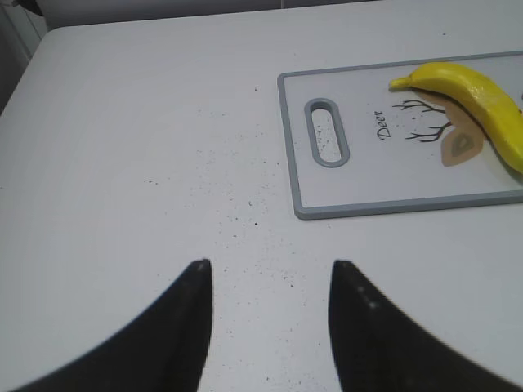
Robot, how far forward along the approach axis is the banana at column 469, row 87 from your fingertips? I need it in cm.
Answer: Approximately 35.4 centimeters
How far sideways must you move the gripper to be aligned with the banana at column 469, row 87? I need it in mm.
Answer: Right: 222 millimeters
